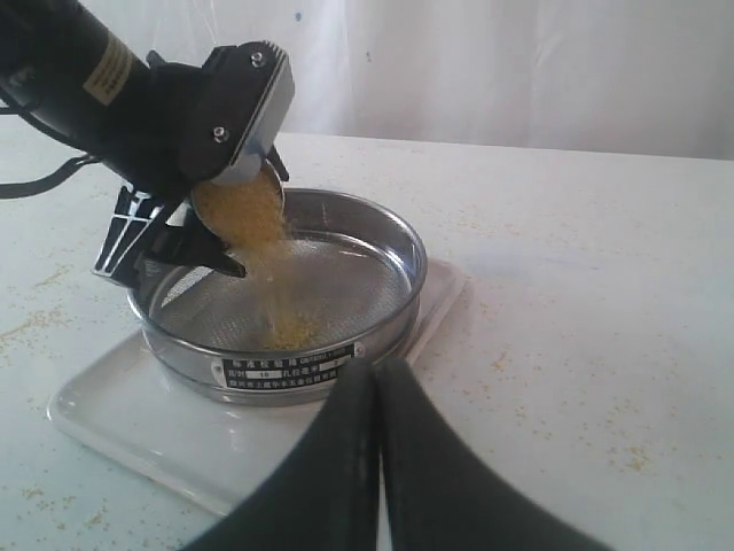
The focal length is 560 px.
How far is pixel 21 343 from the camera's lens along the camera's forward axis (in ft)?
1.381

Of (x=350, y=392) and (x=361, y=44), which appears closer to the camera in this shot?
(x=350, y=392)

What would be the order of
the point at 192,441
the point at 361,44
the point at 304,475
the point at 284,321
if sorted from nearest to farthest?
the point at 304,475, the point at 192,441, the point at 284,321, the point at 361,44

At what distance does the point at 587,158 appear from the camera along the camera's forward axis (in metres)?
0.657

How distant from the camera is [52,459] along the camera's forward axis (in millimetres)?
329

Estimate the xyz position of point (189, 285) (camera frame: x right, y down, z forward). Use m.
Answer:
(-0.141, 0.026, 0.455)

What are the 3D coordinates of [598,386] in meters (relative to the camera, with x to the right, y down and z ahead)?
(0.145, 0.084, 0.356)

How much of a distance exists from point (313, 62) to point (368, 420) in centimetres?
77.5

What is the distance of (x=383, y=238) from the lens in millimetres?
461

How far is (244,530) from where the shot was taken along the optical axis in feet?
0.208

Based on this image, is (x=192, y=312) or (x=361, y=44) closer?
(x=192, y=312)

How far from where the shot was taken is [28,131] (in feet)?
2.798

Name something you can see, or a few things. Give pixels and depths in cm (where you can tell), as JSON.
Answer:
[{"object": "grains", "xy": [258, 241], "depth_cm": 35.8}, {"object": "small steel cup", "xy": [255, 172]}]

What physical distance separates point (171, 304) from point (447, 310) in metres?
0.211

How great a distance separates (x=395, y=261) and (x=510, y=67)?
392 mm

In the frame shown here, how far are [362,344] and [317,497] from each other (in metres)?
0.270

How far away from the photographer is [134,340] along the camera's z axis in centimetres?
41.2

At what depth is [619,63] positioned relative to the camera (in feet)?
2.211
